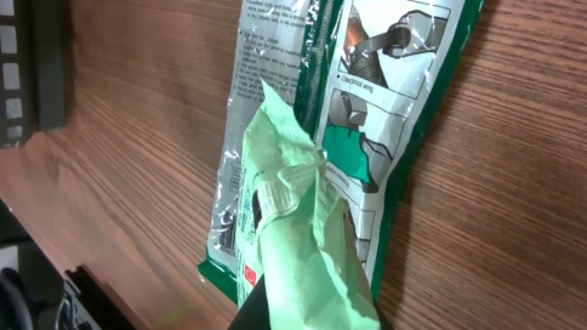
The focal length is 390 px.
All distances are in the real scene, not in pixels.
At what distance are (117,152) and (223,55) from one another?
0.621 feet

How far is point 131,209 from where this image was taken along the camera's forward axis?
0.394 metres

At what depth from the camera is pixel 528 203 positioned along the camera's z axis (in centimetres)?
15.8

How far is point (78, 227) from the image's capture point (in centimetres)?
49.7

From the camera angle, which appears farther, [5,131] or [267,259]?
[5,131]

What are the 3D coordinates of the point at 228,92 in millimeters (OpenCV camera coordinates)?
(-44, -49, 268)

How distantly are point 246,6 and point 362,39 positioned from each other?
78mm

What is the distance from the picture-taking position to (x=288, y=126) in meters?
0.112

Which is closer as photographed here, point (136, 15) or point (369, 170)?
point (369, 170)

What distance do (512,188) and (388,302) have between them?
9.2 cm

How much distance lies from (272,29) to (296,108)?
0.046 m

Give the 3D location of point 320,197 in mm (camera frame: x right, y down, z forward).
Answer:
(6, 7, 87)

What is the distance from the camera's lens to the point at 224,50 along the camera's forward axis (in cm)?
26.2

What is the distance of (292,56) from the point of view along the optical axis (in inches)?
8.28

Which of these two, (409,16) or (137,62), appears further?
(137,62)

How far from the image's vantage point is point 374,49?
17.6cm

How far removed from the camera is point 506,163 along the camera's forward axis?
0.160 m
